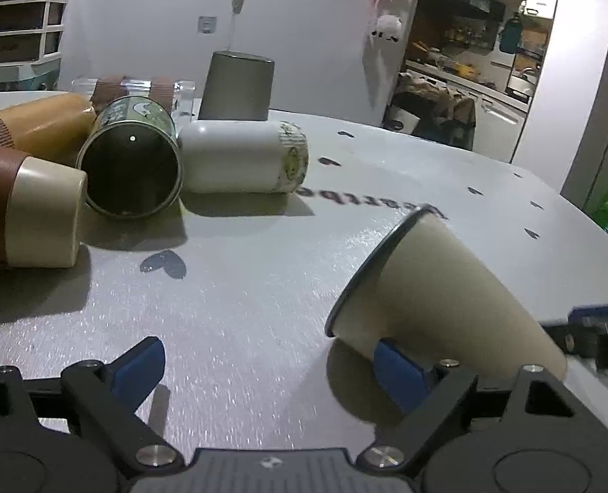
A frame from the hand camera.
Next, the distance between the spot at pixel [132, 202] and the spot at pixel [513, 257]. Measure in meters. That's roughly 0.373 m.
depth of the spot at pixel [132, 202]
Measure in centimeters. Somewhere near 26.9 cm.
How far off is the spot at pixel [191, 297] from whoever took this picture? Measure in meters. I'd say 0.214 m.
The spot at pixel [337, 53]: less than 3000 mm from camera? Yes
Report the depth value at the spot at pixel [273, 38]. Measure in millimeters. It's 1146 mm away.
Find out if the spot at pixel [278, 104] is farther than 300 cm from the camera No
